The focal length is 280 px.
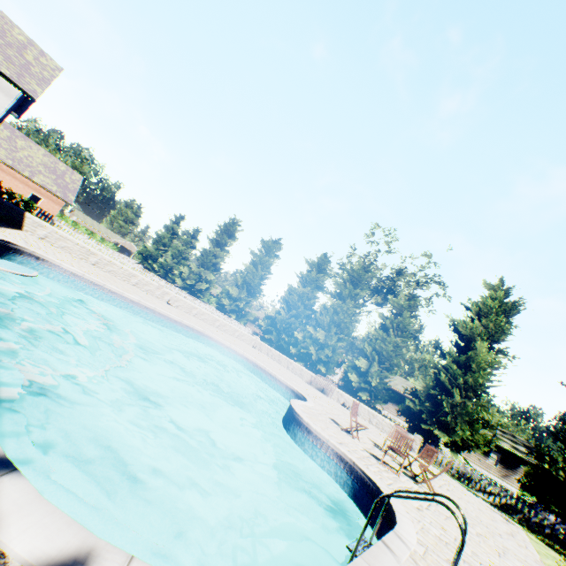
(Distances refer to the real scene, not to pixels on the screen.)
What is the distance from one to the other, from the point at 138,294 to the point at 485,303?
2251 centimetres

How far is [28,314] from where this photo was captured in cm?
801

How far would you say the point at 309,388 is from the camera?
1852 cm

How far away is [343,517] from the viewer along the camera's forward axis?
6.36 metres

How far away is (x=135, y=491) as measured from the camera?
5816 mm

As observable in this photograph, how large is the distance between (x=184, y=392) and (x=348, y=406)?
465 inches

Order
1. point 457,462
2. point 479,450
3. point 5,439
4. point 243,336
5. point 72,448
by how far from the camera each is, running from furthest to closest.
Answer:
point 243,336 > point 479,450 > point 457,462 > point 72,448 > point 5,439

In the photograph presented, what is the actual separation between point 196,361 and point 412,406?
15169 mm

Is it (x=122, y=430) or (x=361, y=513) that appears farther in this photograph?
(x=122, y=430)

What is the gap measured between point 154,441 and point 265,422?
729 cm

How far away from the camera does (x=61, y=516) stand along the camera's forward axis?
166 centimetres

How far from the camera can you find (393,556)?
343 cm

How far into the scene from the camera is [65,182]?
37.7 metres

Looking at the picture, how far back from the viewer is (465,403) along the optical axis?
1897 centimetres

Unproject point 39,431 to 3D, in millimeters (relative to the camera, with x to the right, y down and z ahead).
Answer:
(-5082, 3090, 5902)

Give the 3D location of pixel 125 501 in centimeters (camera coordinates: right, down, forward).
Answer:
(-303, 420, 543)

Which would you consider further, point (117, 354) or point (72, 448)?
point (117, 354)

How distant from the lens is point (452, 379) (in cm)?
1930

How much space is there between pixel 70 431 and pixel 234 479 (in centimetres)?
458

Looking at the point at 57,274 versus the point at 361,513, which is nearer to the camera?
the point at 361,513

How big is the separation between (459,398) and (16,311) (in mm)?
23456

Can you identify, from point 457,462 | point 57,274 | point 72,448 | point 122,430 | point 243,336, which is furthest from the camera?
point 243,336

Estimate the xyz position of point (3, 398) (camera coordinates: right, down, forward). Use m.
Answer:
(-5.98, 2.46, 6.04)
